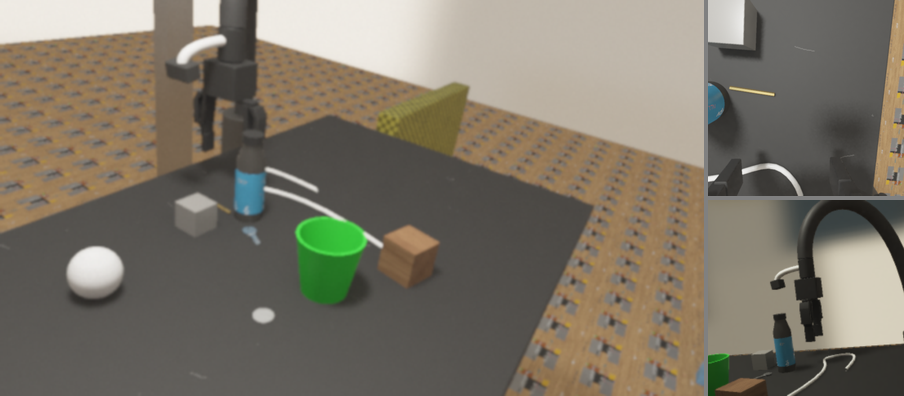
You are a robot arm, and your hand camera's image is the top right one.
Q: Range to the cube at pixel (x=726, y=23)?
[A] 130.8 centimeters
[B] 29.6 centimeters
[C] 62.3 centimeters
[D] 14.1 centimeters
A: D
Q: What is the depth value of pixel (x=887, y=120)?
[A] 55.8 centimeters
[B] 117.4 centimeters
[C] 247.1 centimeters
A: B
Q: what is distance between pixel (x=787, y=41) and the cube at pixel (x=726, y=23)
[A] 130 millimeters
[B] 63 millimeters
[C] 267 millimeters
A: B
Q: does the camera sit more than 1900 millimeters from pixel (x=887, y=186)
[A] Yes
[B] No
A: B
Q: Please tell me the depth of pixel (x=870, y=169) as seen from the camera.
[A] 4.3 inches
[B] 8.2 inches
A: B
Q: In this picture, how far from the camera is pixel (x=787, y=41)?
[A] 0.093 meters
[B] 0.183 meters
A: B
